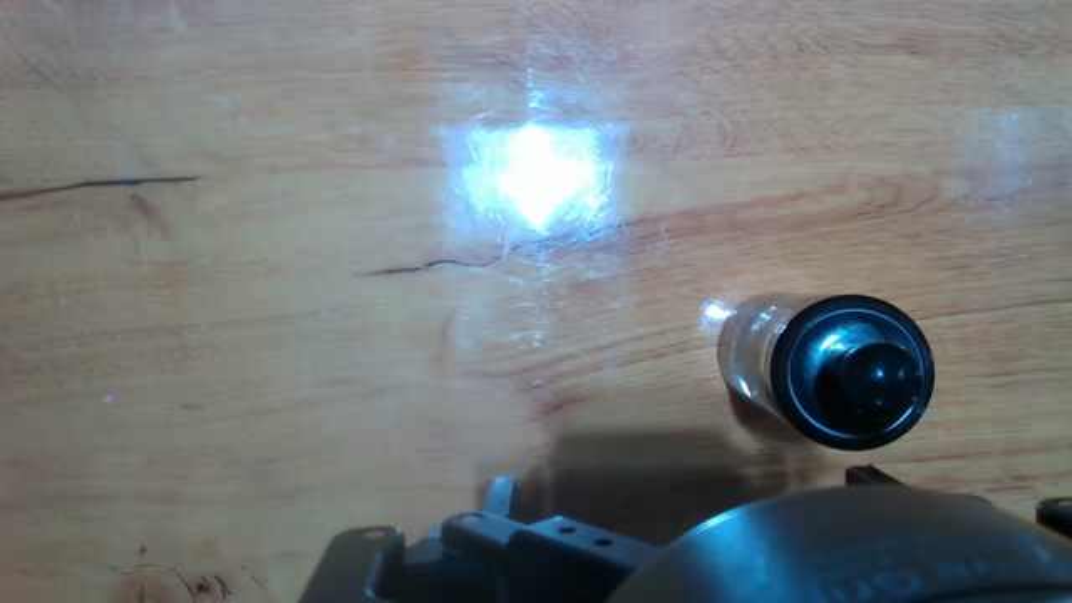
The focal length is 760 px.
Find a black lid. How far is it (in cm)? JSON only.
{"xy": [850, 357], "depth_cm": 28.3}
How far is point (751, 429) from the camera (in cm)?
42.9
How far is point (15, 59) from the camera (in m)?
0.42
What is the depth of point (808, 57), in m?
0.42
